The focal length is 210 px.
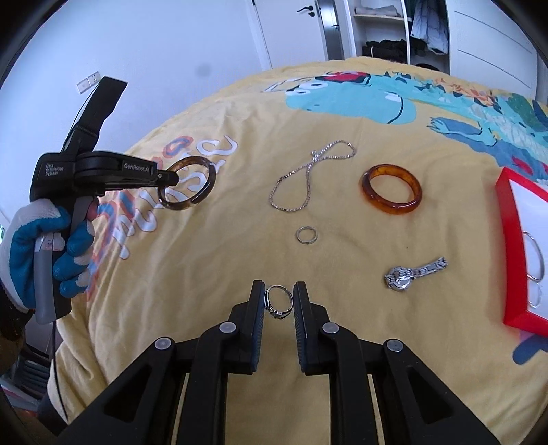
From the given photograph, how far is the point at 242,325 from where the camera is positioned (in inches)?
3.30

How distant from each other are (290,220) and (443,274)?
0.166 m

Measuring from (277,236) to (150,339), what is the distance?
0.557ft

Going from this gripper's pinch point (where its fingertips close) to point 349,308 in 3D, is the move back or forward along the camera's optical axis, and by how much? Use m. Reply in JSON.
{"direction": "forward", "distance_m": 0.027}

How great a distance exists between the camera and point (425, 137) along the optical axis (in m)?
0.264

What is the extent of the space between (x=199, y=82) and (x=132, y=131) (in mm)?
723

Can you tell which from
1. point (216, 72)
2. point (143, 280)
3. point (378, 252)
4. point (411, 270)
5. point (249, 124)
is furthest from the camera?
point (216, 72)

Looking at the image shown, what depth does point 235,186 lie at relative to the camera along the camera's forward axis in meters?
0.282

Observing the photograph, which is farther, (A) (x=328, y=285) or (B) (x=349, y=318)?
(A) (x=328, y=285)

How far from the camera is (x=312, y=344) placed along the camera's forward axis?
73 millimetres

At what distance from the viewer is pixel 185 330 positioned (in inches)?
6.47

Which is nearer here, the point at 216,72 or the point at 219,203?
the point at 219,203

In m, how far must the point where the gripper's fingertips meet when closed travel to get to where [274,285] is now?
0.054

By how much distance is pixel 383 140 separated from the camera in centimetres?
27.5

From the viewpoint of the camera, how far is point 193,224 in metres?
0.250

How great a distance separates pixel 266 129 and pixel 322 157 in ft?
0.519

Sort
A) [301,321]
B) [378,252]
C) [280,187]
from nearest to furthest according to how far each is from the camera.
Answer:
[301,321], [378,252], [280,187]

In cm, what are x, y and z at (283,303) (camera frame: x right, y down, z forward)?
(0.4, 5.8, 17.0)

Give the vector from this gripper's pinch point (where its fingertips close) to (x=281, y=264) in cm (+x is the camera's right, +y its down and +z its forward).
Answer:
(0.2, -0.8, 6.5)

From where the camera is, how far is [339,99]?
408 millimetres

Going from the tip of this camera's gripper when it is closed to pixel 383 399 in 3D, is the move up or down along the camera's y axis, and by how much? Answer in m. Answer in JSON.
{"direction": "down", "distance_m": 0.022}

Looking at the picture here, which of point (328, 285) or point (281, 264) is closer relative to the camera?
point (328, 285)

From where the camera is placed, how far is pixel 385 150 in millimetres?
261

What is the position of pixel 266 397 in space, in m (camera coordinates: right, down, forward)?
(-0.009, 0.121, 0.122)

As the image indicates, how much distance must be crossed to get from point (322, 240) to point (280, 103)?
41.2 cm

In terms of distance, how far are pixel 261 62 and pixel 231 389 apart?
2.632 m

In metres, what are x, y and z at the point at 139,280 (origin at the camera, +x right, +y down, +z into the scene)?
(-0.165, 0.056, 0.207)
